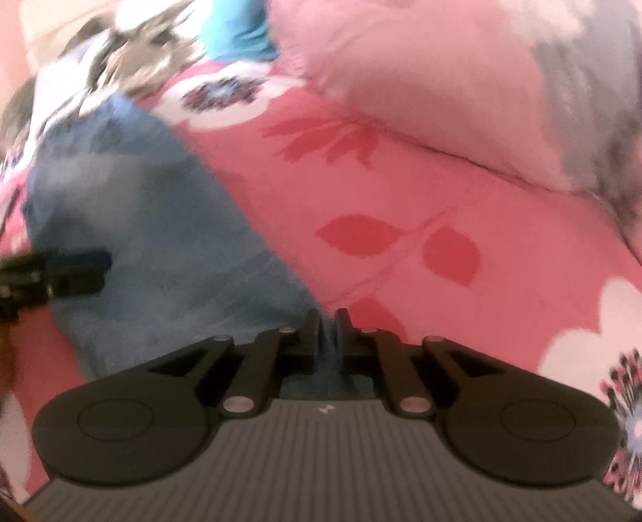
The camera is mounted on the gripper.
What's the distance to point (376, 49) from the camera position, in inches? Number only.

8.8

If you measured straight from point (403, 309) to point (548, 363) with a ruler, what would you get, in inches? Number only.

4.4

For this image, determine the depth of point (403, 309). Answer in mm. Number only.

183

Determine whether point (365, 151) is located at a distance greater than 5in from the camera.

Yes

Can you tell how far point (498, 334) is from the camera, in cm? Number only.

16.6

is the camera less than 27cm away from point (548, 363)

Yes

